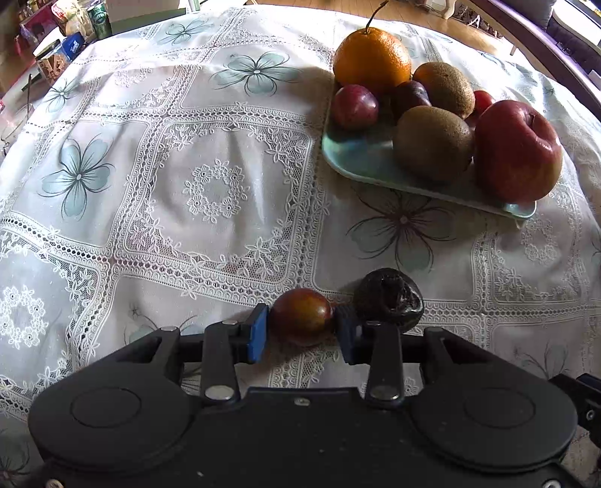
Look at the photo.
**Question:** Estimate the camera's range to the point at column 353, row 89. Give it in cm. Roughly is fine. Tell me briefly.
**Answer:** The point at column 353, row 89 sits about 18 cm away.

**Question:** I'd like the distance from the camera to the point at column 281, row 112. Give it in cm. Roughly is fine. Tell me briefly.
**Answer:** I'd estimate 20 cm.

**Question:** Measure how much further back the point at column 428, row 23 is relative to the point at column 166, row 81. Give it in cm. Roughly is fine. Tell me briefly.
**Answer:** 106 cm behind.

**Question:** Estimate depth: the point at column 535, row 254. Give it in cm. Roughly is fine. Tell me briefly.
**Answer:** Roughly 17 cm.

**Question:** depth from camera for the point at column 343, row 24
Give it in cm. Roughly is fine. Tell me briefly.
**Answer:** I'd estimate 29 cm.

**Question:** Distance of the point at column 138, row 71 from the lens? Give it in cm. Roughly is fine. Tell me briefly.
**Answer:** Its depth is about 21 cm.

